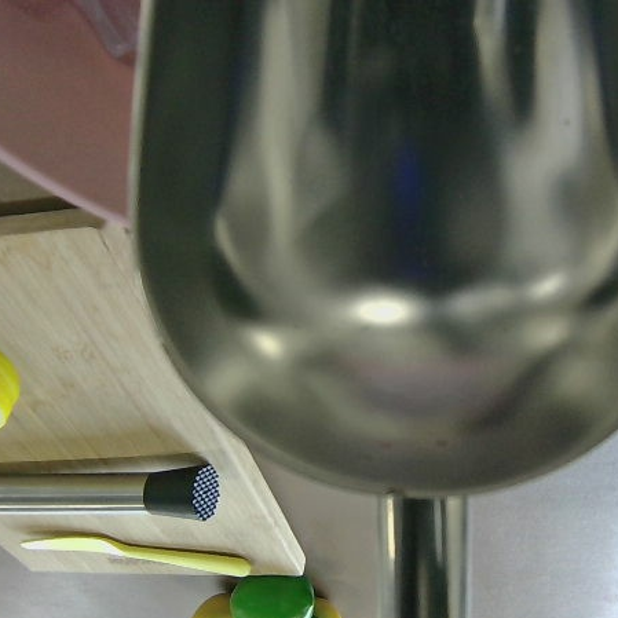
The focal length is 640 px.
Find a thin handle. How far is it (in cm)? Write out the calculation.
Position in the image: (423, 533)
Edge pixels: (380, 578), (465, 578)
Apparent size = 465 - 380 = 85 px
Real size: about 1.5 cm
Depth = focal length * real size / apparent size = 640 * 1.5 / 85 = 11.3 cm
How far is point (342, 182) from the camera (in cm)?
11.2
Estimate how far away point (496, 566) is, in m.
0.474
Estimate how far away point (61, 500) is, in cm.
38.3
